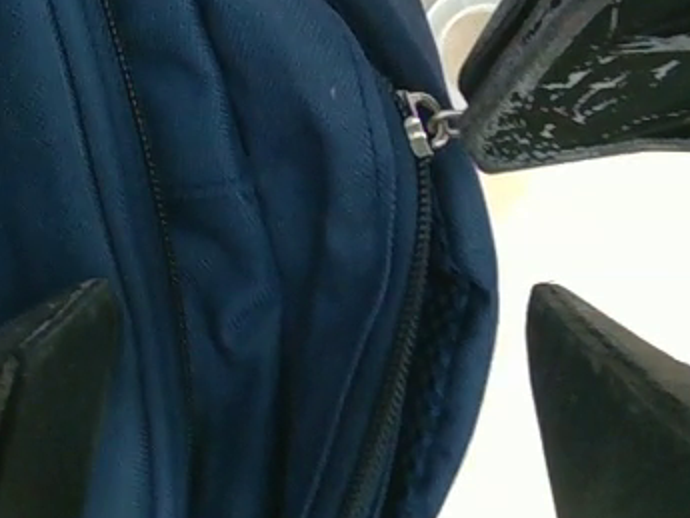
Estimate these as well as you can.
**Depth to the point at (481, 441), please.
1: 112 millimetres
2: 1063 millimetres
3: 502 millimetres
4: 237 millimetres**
4

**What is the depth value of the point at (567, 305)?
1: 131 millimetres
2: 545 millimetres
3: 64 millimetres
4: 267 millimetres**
1

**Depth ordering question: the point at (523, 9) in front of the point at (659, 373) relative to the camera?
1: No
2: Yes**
1

